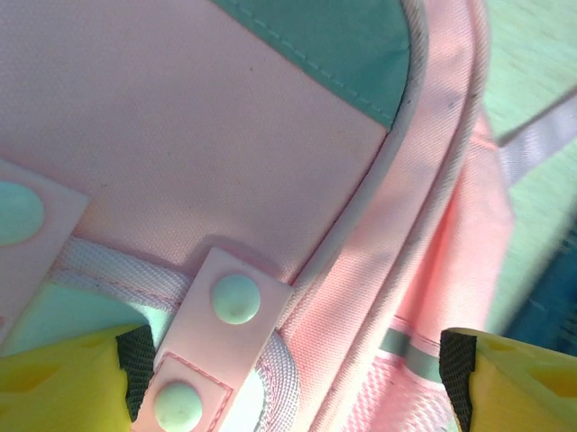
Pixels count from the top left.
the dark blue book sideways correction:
Right: 6.5 in
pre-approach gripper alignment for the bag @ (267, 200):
Left: 0.3 in, up: 1.1 in
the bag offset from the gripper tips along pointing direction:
1.1 in
